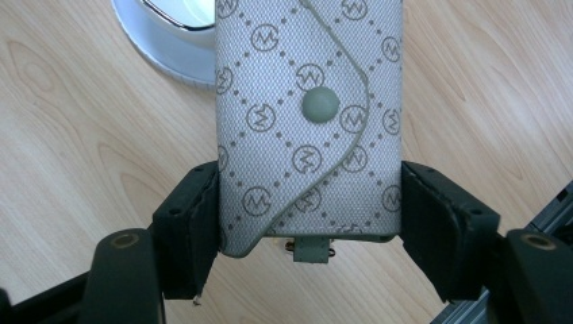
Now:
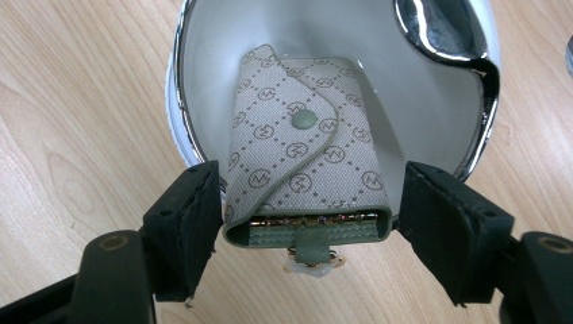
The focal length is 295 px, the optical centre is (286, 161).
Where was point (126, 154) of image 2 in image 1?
[79, 41]
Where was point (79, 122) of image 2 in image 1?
[34, 14]
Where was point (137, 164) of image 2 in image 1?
[89, 48]
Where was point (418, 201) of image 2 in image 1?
on the gripper
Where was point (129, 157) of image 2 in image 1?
[82, 43]
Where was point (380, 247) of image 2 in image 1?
hidden
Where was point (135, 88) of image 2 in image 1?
out of view
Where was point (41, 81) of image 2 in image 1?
out of view
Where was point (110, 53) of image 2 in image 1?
out of view
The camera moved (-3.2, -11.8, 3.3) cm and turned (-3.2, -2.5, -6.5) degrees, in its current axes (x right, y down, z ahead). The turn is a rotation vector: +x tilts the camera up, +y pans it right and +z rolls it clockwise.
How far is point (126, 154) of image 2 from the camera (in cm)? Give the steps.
In image 1: (79, 41)
Lens distortion: small
Corrected for the turn = (79, 41) rotated by (3.2, 2.5, 6.5) degrees = (108, 3)
Disparity in y = 3 − 154 = -151 px
Pixels from centre = 3 − 161 = -158 px
Depth = (focal length × move down − pixels from centre × move ahead) ÷ disparity = (295 × (-11.8) − (-158) × 3.3) ÷ (-151) = (-3481 − (-521.4)) ÷ (-151) = -2959.6 ÷ (-151) = 19.6 cm
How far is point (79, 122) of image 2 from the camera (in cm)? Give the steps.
In image 1: (34, 14)
Lens distortion: small
Corrected for the turn = (34, 14) rotated by (3.2, 2.5, 6.5) degrees = (67, -29)
Disparity in y = -29 − 122 = -151 px
Pixels from centre = -29 − 161 = -190 px
Depth = (focal length × move down − pixels from centre × move ahead) ÷ disparity = (295 × (-11.8) − (-190) × 3.3) ÷ (-151) = (-3481 − (-627)) ÷ (-151) = -2854 ÷ (-151) = 18.9 cm
